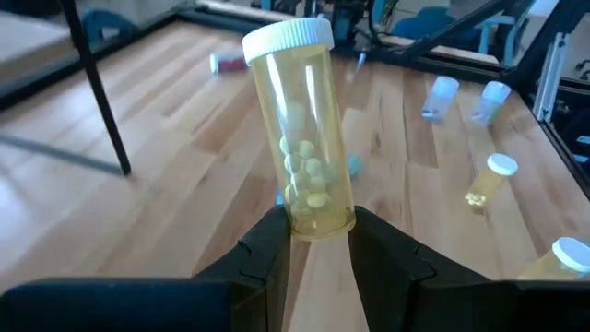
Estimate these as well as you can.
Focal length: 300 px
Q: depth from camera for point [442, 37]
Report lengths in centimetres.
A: 55.2
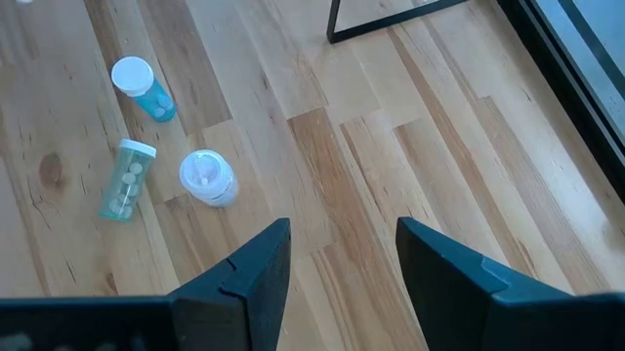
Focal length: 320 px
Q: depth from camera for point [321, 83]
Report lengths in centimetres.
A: 30.5
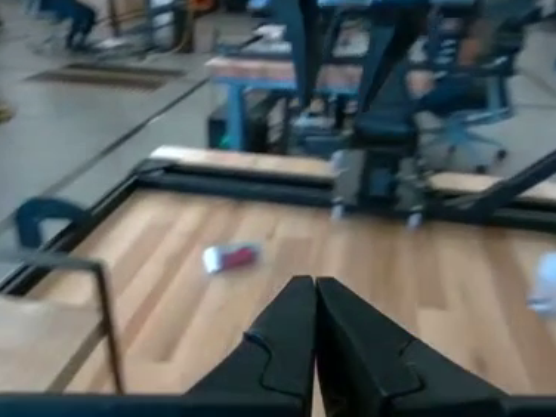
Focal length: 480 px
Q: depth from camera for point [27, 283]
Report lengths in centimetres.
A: 51.2
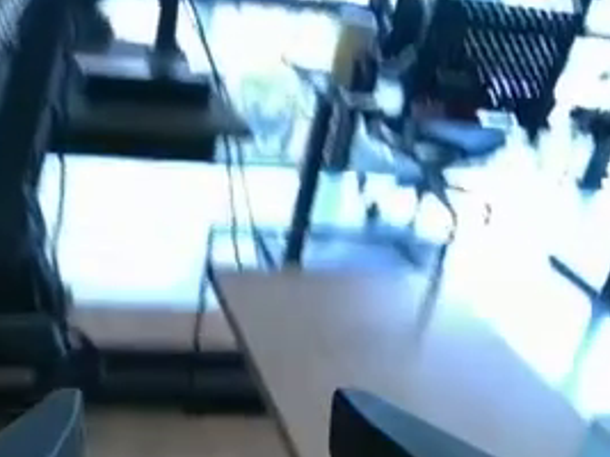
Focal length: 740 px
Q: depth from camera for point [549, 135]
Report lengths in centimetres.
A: 256.5
